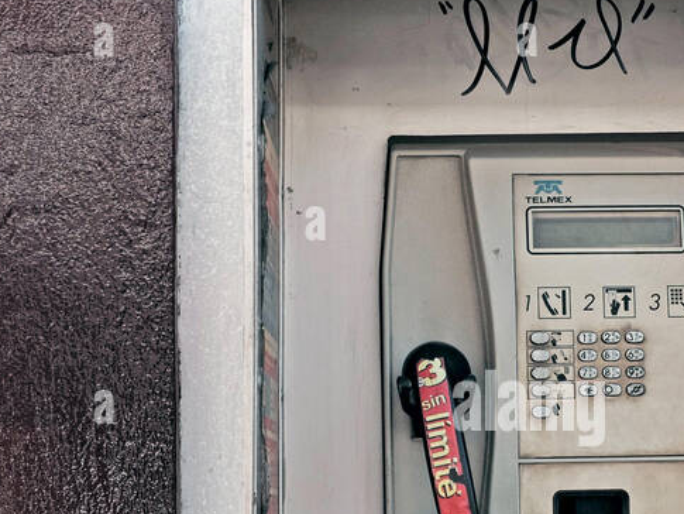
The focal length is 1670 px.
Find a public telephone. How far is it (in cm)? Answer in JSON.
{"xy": [573, 393], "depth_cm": 134.8}
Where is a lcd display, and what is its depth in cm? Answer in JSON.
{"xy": [607, 229], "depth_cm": 135.8}
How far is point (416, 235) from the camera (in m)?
1.402
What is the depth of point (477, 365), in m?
1.389
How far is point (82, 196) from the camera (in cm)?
152.7
